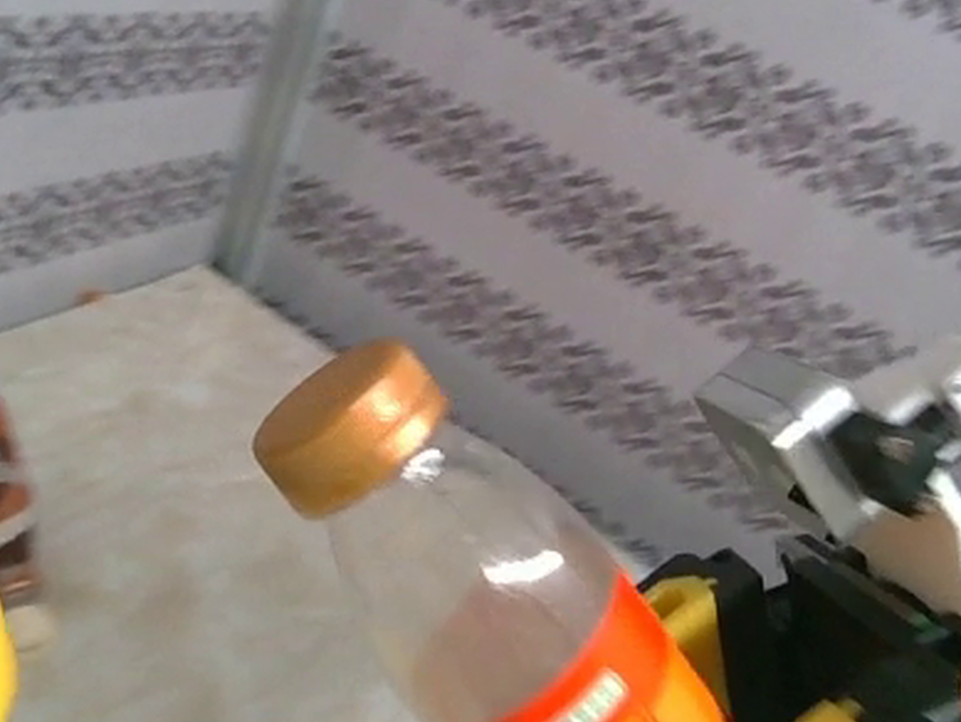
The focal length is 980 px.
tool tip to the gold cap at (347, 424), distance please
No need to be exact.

The gold cap at (347, 424) is 0.11 meters away.

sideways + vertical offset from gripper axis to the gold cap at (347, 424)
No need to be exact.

Move the gripper 0.03 meters to the left and 0.04 meters down.

